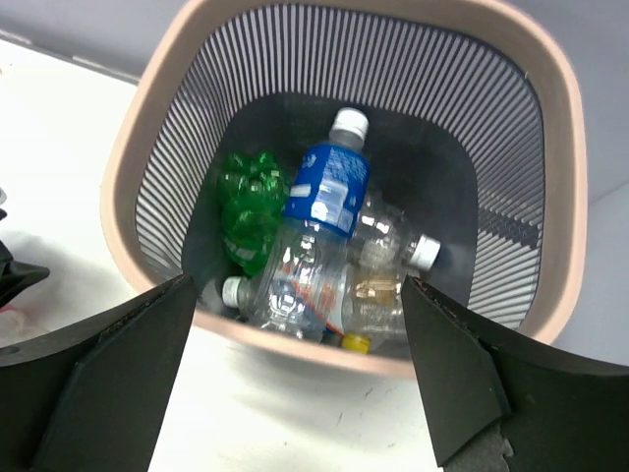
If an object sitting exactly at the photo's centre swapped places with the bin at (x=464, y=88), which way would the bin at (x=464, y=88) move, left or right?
Left.
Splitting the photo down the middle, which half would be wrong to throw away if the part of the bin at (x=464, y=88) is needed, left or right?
Right.
